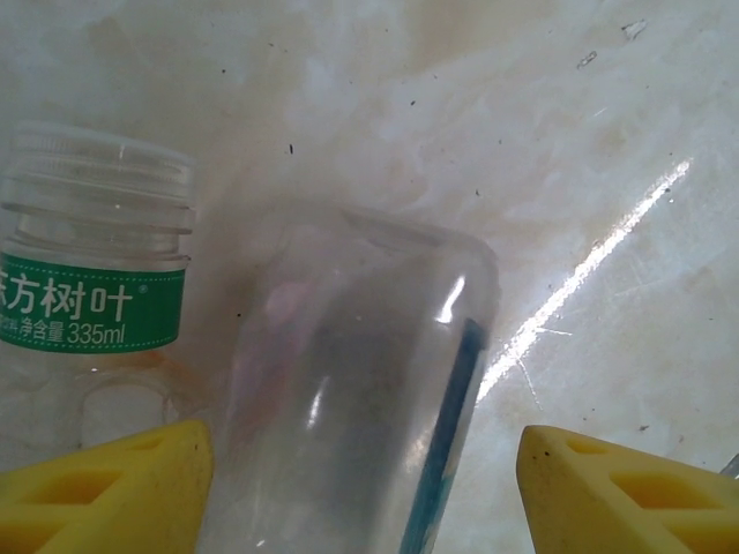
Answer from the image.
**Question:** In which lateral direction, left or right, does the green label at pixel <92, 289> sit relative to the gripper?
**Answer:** Left for the green label at pixel <92, 289>.

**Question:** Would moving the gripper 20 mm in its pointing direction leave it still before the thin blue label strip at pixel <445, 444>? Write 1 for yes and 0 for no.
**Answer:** 1

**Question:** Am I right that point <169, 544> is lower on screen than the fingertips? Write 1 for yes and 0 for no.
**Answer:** 1.

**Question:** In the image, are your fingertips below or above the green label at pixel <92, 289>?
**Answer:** In the image, the fingertips are below the green label at pixel <92, 289>.

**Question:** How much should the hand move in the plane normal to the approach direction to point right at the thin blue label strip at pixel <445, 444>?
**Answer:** The in-plane displacement from the gripper axis to the thin blue label strip at pixel <445, 444> amounts to 25 mm to the right and 38 mm down.

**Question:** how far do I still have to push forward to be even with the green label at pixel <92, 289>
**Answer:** Close to 17 mm.

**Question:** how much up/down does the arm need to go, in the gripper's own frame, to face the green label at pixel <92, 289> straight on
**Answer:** Should be 28 mm up.

